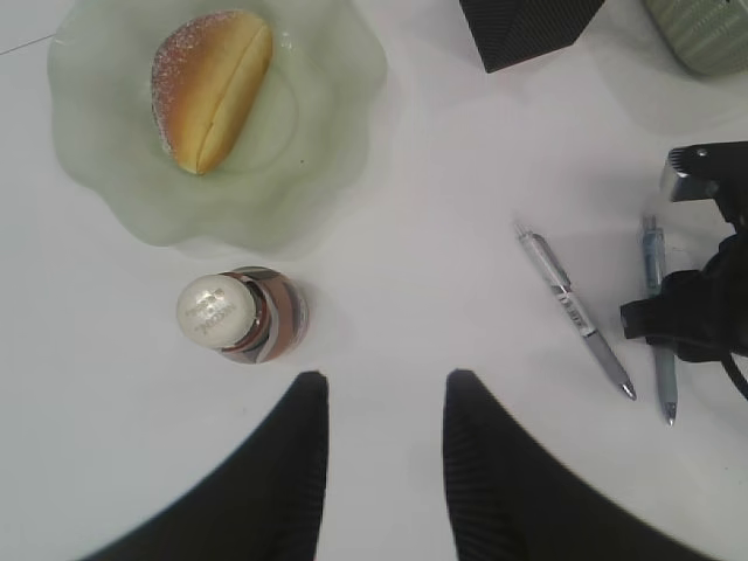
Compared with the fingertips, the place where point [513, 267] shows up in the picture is higher.
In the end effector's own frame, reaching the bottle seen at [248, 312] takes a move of 5.9 cm to the left, 3.9 cm down and 12.7 cm forward.
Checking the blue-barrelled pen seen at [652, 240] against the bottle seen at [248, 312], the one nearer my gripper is the bottle.
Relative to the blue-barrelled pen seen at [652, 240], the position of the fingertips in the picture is lower.
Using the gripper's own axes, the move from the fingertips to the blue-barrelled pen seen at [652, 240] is 19.6 cm to the right, 6.3 cm down and 29.5 cm forward.
